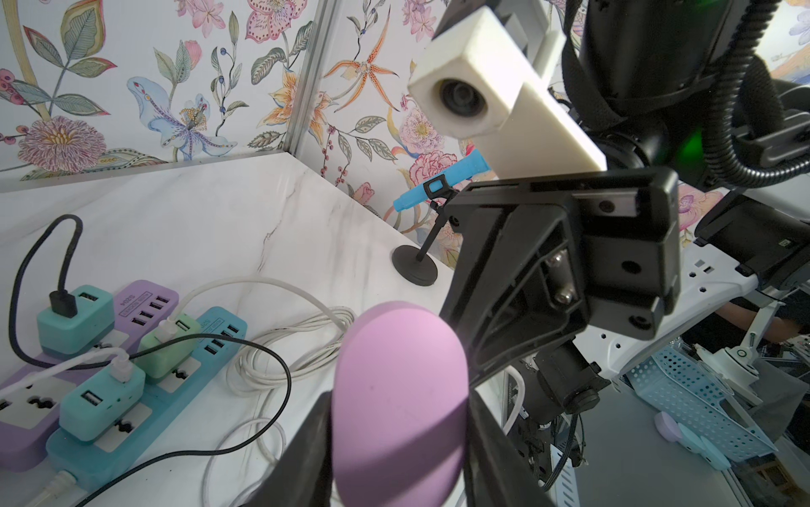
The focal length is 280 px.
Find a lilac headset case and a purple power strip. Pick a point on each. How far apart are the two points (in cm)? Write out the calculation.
Lilac headset case: pixel (400, 391), depth ≈ 7.0 cm
Purple power strip: pixel (144, 300), depth ≈ 30.3 cm
Offset across the image ≈ 27.5 cm
Depth offset = 30.3 − 7.0 = 23.3 cm
Straight-line distance = √(offset across the image² + depth offset²) = √(27.5² + 23.3²) = 36.0 cm
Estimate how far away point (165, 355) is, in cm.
23.8
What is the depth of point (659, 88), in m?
0.128
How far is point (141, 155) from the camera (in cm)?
50.8
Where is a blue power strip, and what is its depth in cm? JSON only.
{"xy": [97, 462], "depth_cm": 20.8}
